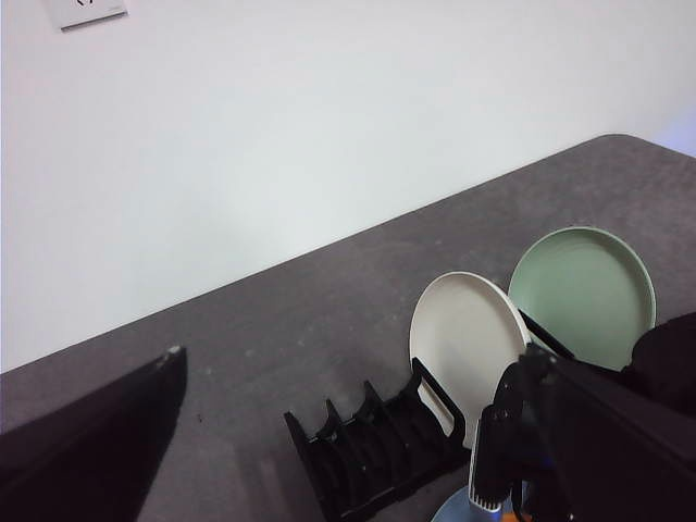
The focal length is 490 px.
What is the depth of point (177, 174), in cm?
77.6
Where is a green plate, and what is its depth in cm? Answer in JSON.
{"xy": [581, 282], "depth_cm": 62.4}
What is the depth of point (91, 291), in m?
0.822
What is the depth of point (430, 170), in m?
0.991
